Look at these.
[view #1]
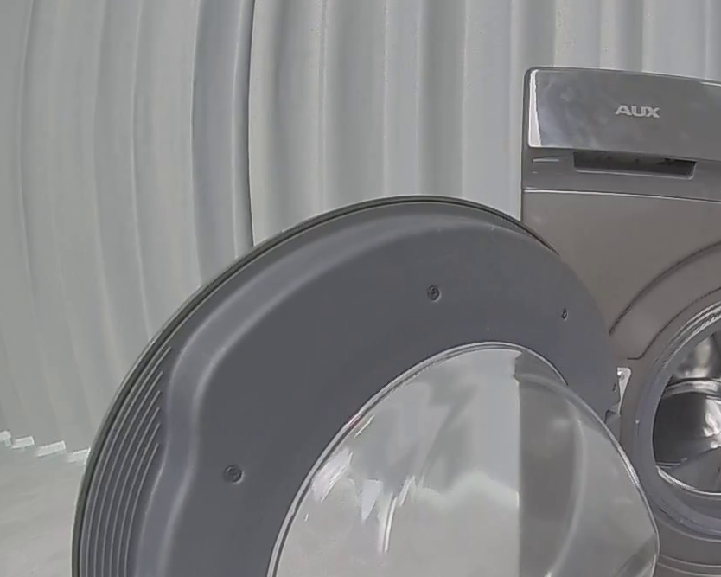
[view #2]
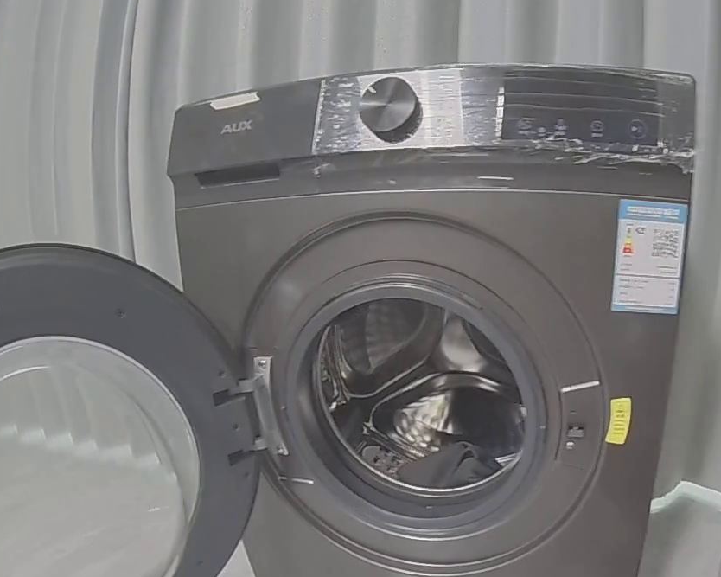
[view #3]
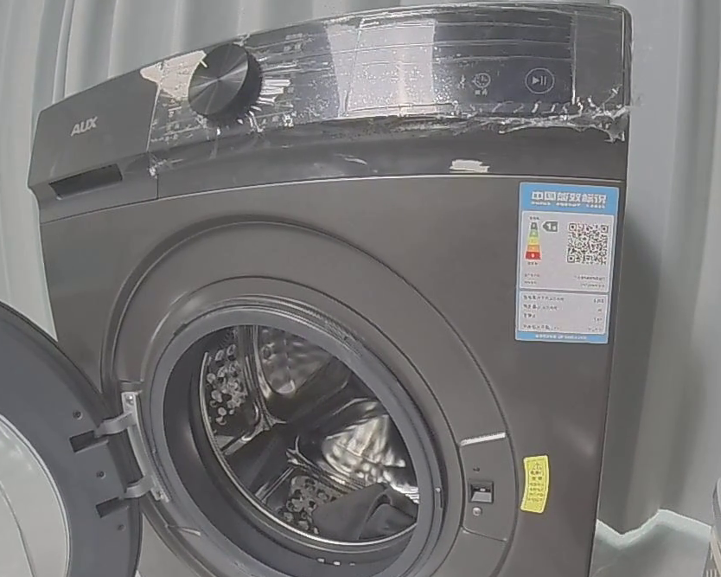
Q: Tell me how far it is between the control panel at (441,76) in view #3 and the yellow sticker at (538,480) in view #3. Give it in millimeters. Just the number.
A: 307
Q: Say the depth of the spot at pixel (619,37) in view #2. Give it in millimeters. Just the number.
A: 773
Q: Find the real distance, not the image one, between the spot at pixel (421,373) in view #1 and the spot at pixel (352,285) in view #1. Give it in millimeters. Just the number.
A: 63
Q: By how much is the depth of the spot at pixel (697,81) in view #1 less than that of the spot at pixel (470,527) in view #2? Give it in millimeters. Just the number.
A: 154
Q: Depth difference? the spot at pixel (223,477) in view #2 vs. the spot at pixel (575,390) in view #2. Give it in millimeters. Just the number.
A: 114
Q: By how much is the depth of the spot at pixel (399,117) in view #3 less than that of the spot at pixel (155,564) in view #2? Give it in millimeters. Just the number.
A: 189
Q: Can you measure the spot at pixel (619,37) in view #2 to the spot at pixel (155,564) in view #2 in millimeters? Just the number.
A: 1166
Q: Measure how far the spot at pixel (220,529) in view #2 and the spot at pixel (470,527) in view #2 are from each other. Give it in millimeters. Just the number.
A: 315
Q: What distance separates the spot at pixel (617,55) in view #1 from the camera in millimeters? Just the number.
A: 774
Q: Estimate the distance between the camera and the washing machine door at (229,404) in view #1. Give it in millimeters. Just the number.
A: 186
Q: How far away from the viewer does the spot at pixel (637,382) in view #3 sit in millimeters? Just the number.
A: 727
